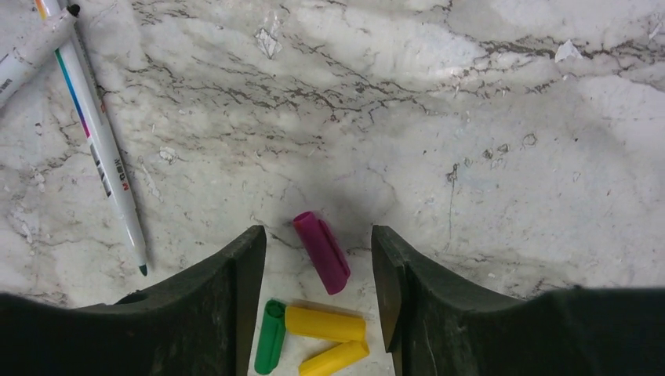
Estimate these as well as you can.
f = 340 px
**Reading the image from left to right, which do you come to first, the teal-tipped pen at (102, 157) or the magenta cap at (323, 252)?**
the teal-tipped pen

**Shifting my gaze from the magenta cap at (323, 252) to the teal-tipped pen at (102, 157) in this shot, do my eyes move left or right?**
left

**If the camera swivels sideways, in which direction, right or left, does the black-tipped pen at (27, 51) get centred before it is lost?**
left

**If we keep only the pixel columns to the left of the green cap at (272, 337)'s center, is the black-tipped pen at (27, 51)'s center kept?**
yes

